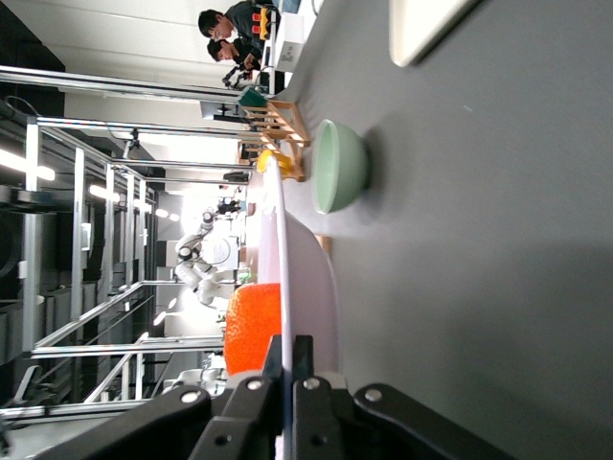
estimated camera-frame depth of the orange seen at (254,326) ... 214 mm
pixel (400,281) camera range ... 415 mm
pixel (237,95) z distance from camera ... 1428 mm
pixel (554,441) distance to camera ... 215 mm
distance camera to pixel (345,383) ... 129 mm
